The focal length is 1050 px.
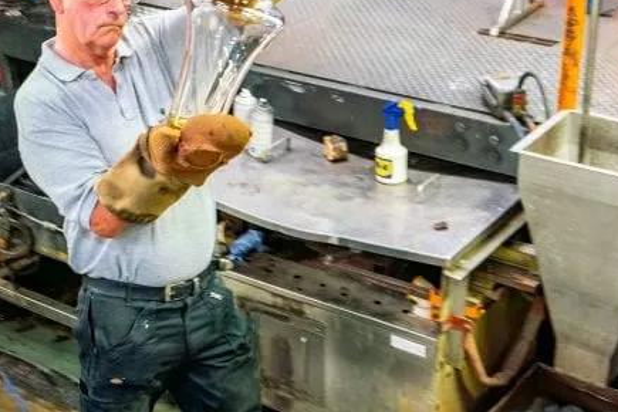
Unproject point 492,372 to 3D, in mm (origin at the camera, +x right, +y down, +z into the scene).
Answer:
(532, 485, 3041)

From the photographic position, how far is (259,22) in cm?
224

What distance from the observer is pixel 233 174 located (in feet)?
10.2

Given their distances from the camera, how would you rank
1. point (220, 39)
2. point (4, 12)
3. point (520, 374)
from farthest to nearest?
point (4, 12)
point (520, 374)
point (220, 39)

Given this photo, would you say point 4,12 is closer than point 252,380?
No

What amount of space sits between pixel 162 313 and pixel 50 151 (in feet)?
1.39

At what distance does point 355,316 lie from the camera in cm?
283

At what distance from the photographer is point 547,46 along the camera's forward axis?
342 centimetres

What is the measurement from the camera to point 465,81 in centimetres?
315

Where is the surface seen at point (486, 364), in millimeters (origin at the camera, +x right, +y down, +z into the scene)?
(508, 453, 2997)

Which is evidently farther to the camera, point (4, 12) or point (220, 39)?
point (4, 12)

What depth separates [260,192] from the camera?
9.80 ft

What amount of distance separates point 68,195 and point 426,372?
109cm

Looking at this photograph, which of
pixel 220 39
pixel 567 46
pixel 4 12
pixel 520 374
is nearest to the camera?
pixel 220 39

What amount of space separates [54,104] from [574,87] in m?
1.30

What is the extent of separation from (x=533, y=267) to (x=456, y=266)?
27cm

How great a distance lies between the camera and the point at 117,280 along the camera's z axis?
2273mm

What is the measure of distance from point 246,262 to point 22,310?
1341 millimetres

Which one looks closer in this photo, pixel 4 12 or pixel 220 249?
pixel 220 249

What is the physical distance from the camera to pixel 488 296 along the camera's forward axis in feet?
9.32

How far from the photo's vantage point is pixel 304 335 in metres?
2.95

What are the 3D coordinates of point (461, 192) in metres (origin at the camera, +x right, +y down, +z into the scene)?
(0.43, -0.04, 2.95)

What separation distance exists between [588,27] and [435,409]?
1.07 meters
